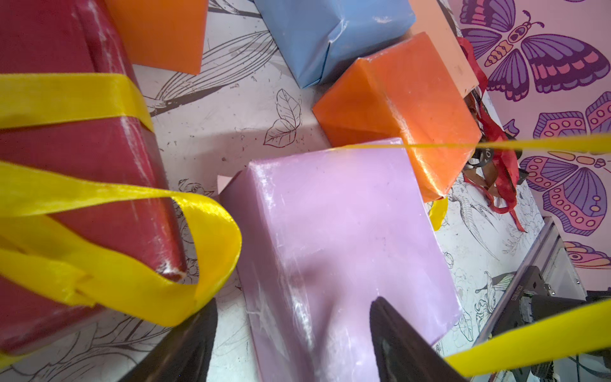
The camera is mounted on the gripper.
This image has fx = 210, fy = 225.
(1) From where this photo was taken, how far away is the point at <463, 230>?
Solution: Roughly 12.8 inches.
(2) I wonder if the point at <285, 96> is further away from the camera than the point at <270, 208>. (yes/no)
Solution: yes
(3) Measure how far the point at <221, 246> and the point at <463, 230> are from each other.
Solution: Close to 14.7 inches.
